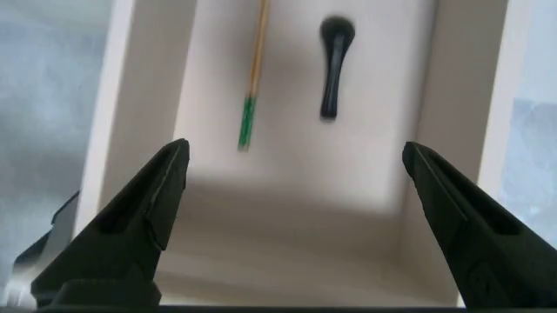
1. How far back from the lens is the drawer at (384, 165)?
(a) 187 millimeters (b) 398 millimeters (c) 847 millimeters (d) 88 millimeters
b
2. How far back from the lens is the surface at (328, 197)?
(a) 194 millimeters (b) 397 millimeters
b
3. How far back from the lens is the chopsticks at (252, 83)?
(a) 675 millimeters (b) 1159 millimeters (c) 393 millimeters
c
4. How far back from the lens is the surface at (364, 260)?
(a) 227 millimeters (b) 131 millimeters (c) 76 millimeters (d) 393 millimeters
d
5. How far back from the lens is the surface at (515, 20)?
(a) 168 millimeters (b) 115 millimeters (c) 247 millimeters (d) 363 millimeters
c
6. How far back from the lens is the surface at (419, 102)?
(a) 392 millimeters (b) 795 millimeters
a
